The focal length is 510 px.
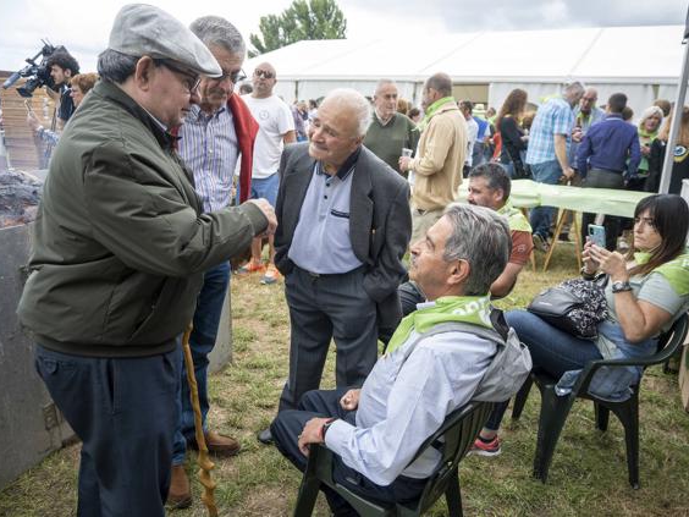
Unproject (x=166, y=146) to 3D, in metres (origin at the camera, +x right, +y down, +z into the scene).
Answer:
(-0.54, -0.34, 1.54)

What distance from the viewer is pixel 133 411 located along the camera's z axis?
58.9 inches

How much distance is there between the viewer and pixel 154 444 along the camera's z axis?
155 centimetres

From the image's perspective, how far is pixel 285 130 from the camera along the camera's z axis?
526cm

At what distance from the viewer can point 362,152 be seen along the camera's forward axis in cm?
238

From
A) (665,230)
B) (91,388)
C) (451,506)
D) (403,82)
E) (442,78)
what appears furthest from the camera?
(403,82)

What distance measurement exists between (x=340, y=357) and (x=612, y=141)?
5509mm

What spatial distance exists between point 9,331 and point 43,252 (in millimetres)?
1198

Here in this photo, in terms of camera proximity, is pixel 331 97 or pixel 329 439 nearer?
pixel 329 439

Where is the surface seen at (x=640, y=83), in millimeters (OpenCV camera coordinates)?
(6774, -3994, 11471)

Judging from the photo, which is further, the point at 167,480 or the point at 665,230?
the point at 665,230

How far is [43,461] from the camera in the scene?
259 centimetres

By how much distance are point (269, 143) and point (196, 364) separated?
124 inches

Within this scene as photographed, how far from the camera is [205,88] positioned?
2127 millimetres

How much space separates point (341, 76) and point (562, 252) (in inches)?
410

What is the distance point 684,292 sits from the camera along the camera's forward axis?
2.38m

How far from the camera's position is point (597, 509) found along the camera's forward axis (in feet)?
8.17

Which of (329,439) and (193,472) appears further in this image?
(193,472)

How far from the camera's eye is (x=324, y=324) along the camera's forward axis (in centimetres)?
264

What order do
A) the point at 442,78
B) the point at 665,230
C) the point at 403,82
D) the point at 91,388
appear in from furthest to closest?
the point at 403,82 > the point at 442,78 > the point at 665,230 > the point at 91,388

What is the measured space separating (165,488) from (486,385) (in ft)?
3.72

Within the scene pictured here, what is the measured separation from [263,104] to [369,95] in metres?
10.2

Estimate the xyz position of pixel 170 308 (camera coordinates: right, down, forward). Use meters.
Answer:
(-0.51, 0.15, 1.50)
